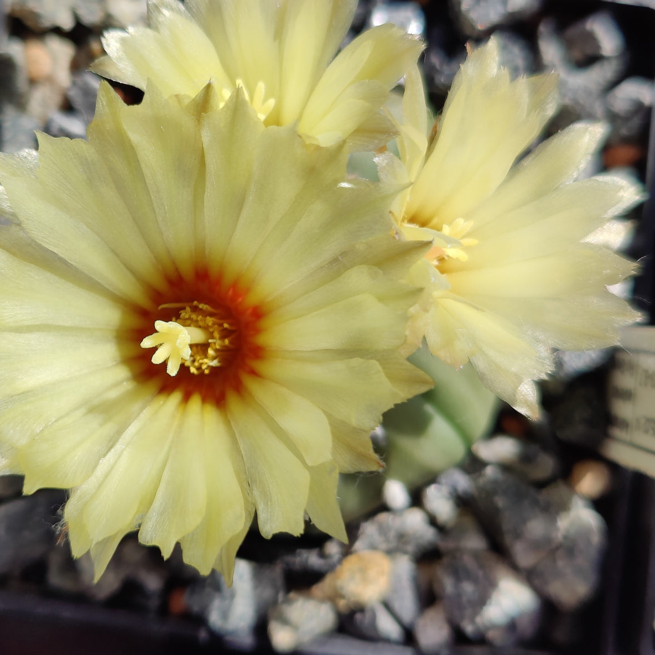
| the smaller yellow flower at (505, 227) to the red-orange flower center at (201, 338) dist | 3 centimeters |
| closest between the pale yellow petal at (42, 404) and the spot at pixel (442, 516) | The pale yellow petal at (42, 404) |
| lens-to-red-orange flower center at (201, 338) distance | 9 centimeters |
| range to the smaller yellow flower at (505, 227) | 9 centimeters |
| the spot at pixel (177, 52) observed depth | 9 centimeters |
| the spot at pixel (556, 226) distance from lens | 9 centimeters |
